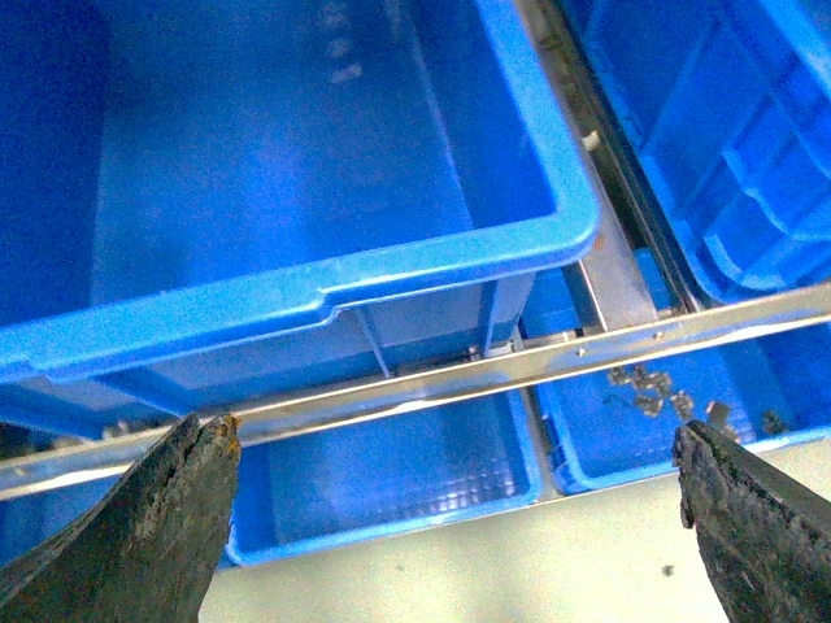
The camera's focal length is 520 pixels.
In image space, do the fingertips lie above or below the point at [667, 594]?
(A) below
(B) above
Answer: B
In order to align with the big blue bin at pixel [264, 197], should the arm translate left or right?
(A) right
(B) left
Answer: B
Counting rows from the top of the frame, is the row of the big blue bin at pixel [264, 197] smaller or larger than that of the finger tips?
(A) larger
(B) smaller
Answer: B
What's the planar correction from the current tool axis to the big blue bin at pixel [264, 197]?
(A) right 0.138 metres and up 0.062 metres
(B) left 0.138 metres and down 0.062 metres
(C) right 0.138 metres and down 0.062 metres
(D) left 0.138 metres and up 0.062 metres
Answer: B
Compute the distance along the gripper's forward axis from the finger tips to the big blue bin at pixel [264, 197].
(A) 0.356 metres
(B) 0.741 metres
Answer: A
